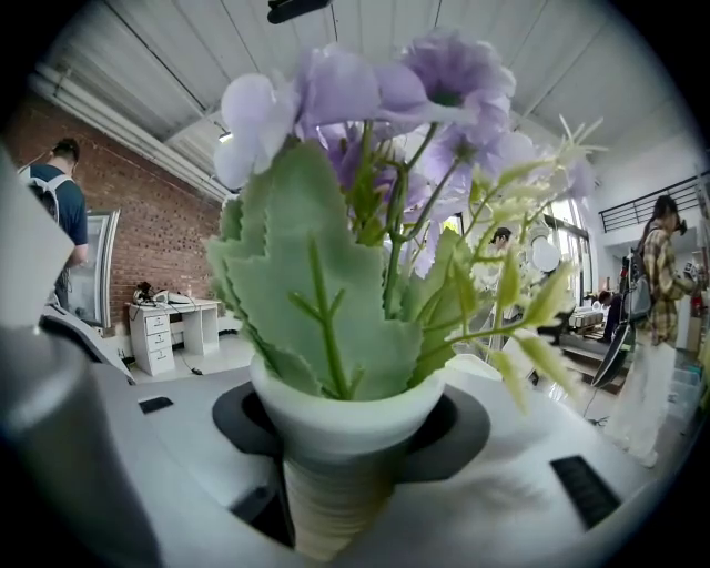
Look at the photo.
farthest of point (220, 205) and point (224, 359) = Point (220, 205).
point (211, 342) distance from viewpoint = 6.6 ft.
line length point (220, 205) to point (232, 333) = 8.1 ft.
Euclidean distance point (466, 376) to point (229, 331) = 12.5 ft.
